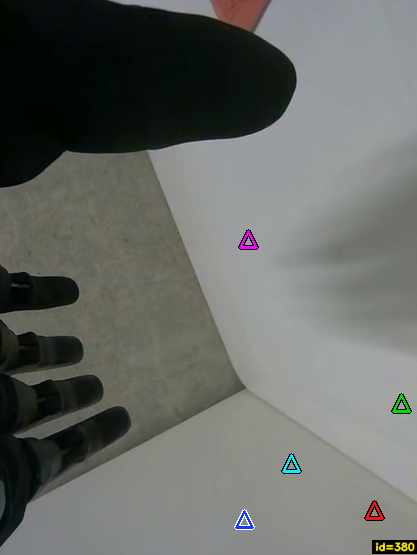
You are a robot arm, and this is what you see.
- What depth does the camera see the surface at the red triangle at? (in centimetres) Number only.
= 32.5
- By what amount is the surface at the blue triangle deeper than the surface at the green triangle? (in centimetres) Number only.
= 9.5
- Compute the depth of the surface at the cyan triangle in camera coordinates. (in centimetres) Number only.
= 43.2
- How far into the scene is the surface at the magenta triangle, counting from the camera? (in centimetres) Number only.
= 42.7
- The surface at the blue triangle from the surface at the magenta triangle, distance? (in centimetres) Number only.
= 30.7
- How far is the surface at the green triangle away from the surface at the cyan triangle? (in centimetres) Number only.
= 20.4
